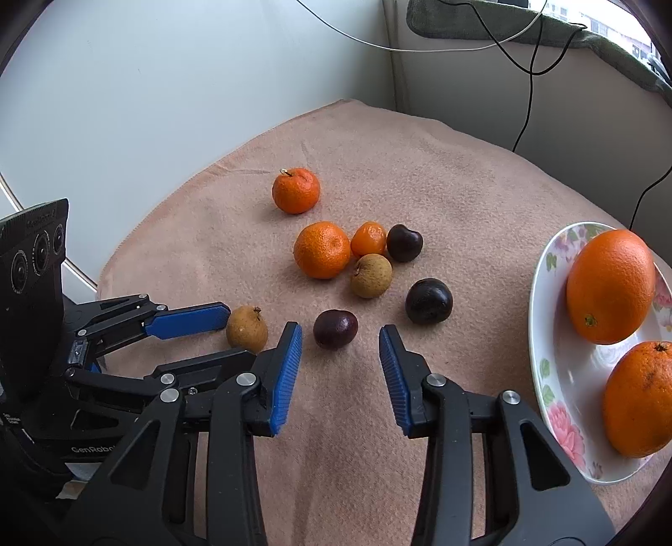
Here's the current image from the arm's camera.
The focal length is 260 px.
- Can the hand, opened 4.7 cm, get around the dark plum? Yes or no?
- Yes
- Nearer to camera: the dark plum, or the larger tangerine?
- The dark plum
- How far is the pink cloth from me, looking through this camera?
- 21.4 cm
